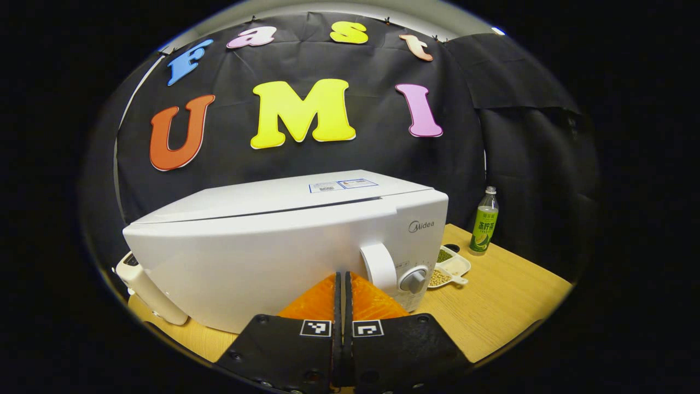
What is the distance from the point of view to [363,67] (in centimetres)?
48.5

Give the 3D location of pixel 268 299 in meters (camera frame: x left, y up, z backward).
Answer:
(0.075, -0.105, -0.126)

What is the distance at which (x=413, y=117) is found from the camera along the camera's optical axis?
1.861ft

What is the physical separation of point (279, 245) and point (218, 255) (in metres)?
0.056

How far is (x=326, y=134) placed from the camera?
1.664 ft

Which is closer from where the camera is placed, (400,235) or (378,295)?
(378,295)

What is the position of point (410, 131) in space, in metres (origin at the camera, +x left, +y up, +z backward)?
(-0.230, 0.292, -0.576)

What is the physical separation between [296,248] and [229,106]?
56.5 cm

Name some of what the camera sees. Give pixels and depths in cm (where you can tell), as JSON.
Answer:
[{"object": "small white toaster", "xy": [143, 287]}, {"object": "grey knob", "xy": [414, 280], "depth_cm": 16.6}, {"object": "green bottle", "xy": [484, 221], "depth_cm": 32.0}, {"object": "microwave oven", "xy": [284, 240], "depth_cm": 11.6}, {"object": "white handle", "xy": [378, 267], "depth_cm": 12.1}, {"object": "wooden table", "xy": [492, 306]}]

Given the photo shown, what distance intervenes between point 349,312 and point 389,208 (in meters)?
0.091

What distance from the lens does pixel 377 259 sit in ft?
0.414

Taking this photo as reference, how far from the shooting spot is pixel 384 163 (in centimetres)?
57.7

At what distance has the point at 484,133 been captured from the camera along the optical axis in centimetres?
60.8

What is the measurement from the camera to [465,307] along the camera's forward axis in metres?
0.207

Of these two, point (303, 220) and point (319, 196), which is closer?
point (303, 220)

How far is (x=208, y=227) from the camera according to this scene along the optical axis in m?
0.103

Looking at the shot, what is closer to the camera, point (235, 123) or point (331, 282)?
point (331, 282)

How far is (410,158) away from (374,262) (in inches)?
22.21
